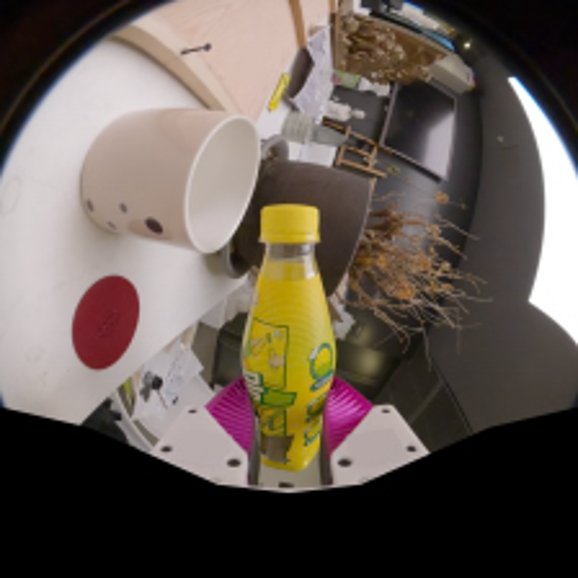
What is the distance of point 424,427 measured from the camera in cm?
179.9

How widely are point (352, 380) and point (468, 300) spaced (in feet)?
6.905

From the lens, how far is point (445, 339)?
2140 millimetres

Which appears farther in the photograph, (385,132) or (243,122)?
(385,132)

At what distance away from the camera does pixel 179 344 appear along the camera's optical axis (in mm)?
910

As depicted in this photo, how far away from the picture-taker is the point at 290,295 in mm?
100

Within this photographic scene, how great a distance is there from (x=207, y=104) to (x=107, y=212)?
15.7cm

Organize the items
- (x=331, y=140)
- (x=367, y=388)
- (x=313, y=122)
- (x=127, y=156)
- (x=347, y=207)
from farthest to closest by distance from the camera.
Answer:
1. (x=367, y=388)
2. (x=331, y=140)
3. (x=313, y=122)
4. (x=347, y=207)
5. (x=127, y=156)

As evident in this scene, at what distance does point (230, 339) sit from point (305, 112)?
3.200 metres

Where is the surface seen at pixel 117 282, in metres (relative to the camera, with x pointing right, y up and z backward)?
(-0.145, 0.005, -0.149)

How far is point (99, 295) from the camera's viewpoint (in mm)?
129

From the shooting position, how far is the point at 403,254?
1.302 feet

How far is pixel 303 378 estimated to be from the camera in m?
0.103

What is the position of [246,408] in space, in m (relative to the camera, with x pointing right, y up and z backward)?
(-0.022, -0.061, -0.101)

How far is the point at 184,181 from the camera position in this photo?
0.076m

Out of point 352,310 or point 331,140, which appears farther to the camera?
point 352,310

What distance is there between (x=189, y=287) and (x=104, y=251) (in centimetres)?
18.0

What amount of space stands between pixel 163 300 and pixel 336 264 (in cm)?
23.3

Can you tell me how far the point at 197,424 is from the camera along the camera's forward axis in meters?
0.081

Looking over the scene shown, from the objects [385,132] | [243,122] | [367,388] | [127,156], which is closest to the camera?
[127,156]

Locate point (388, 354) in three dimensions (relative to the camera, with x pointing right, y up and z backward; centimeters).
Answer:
(144.2, -96.8, -297.1)

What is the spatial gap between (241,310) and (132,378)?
5.593 ft
